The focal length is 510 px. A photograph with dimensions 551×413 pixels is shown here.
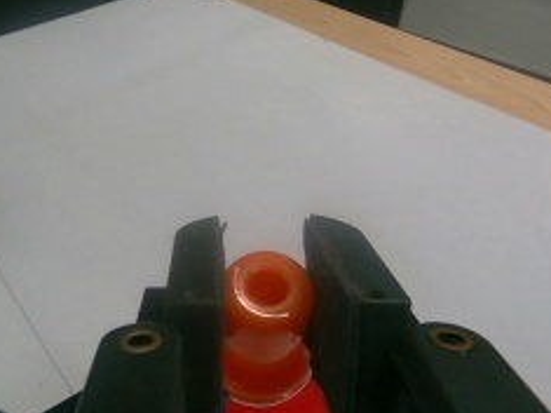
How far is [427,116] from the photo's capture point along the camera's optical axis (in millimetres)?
335

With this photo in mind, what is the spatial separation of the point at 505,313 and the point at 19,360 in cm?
19.9

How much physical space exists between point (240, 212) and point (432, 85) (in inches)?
7.25

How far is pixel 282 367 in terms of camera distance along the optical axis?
9.4 cm

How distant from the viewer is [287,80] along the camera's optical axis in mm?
368

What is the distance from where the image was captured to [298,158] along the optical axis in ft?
0.98

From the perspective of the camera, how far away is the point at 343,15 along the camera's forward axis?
0.50m

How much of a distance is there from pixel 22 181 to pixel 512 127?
0.29 metres

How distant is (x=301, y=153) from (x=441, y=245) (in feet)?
0.32

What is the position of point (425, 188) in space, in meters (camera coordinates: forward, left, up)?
(0.280, -0.078, 0.009)

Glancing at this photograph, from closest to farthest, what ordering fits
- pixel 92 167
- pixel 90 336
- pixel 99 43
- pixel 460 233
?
pixel 90 336 < pixel 460 233 < pixel 92 167 < pixel 99 43

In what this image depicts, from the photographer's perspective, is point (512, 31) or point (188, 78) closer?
point (188, 78)

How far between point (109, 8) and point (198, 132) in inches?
8.87

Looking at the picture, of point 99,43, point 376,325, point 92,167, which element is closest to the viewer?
point 376,325

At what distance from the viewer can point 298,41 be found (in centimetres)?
41.6

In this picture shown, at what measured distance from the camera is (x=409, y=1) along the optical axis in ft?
5.39

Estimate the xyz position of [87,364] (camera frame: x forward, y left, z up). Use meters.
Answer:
(0.192, 0.074, -0.063)

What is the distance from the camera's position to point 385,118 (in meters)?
0.33

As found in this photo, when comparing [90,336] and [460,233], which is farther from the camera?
[460,233]

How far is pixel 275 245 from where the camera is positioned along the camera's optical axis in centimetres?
24.6

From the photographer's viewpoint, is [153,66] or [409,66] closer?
[153,66]

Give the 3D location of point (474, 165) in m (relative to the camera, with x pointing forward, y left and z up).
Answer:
(0.298, -0.109, 0.022)

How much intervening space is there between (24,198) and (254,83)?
177mm
